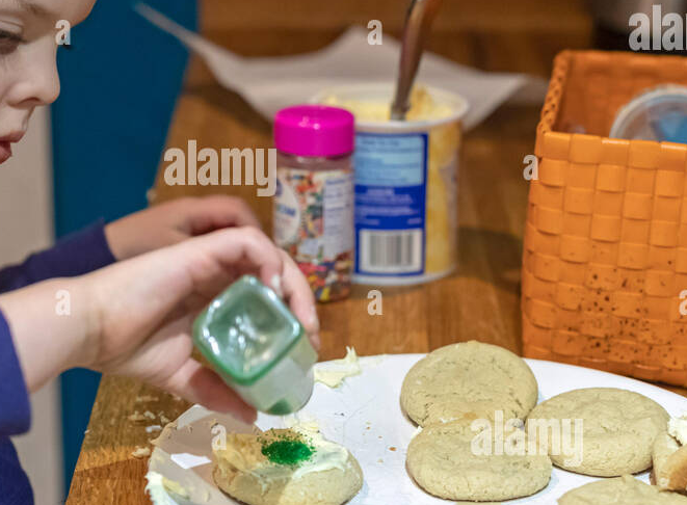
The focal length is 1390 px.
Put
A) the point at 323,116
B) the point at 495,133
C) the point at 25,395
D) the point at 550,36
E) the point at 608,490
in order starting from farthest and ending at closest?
the point at 550,36, the point at 495,133, the point at 323,116, the point at 608,490, the point at 25,395

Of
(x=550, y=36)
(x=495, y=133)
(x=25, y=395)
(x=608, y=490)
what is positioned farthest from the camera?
(x=550, y=36)

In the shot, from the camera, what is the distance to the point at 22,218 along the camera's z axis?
189 centimetres

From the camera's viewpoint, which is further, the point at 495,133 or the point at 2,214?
the point at 2,214

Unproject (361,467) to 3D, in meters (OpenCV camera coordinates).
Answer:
(0.01, 0.13, 0.85)

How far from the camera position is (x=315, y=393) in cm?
93

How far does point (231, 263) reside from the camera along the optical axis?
80 centimetres

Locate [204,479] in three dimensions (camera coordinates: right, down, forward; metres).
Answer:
(-0.08, 0.13, 0.81)

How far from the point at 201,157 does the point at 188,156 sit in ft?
0.04

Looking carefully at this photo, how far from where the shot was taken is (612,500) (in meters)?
0.79

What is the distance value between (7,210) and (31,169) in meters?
0.07

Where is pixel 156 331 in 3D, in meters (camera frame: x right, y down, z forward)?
(-0.11, 0.05, 0.82)

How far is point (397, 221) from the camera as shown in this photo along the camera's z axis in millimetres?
1148

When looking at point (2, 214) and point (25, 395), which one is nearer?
point (25, 395)

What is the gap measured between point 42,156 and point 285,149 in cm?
86

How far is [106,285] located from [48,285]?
1.4 inches

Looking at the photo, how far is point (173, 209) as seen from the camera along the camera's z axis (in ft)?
3.73

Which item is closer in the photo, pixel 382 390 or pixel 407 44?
pixel 382 390

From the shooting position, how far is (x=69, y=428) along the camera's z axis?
198cm

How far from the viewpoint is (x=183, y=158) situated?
1381mm

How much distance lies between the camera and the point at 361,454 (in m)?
0.87

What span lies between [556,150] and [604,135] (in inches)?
9.3

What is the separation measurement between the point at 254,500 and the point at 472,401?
0.18 metres
